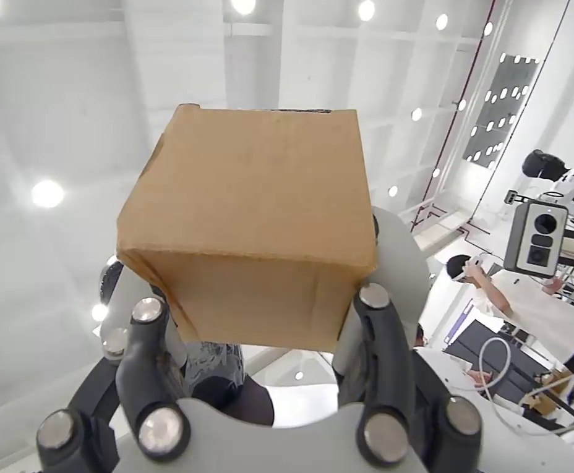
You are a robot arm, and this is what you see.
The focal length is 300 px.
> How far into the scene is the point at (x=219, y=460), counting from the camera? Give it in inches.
The point at (x=219, y=460) sits about 2.2 in away.
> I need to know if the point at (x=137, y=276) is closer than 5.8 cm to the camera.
no
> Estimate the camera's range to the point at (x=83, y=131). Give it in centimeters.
The camera is 291.4 cm from the point at (x=83, y=131).
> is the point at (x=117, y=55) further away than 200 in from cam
no
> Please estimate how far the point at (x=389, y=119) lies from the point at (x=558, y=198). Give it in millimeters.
Approximately 4457 mm.
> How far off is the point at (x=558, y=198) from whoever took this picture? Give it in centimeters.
Estimated at 138.3 cm.
